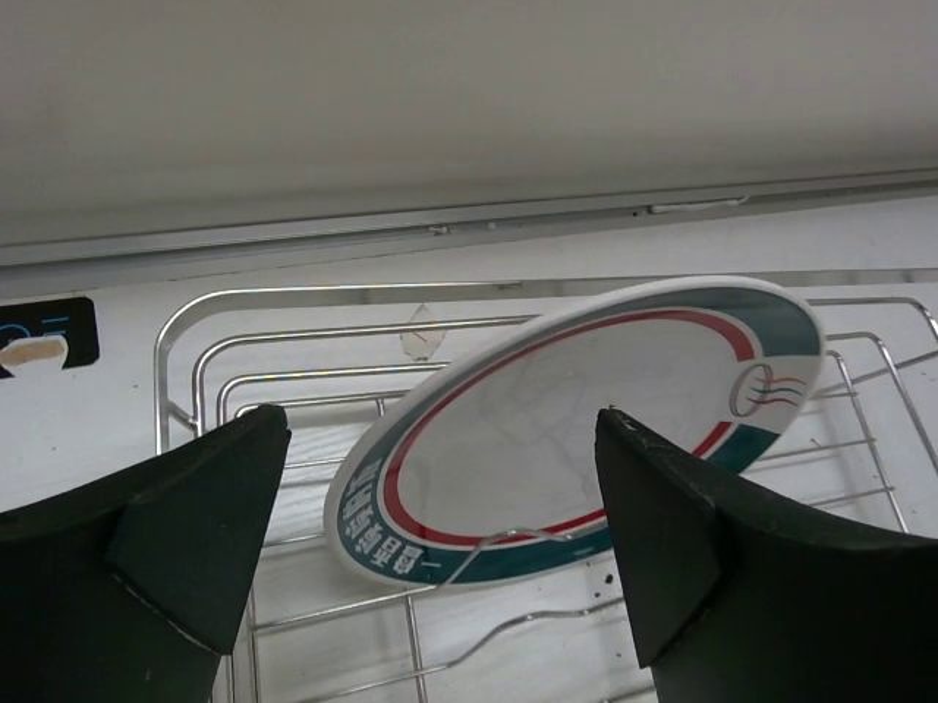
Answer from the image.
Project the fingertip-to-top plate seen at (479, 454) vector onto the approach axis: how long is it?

Close to 0.019 meters.

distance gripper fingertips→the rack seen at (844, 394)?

0.359 meters away.

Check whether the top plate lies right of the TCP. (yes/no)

yes

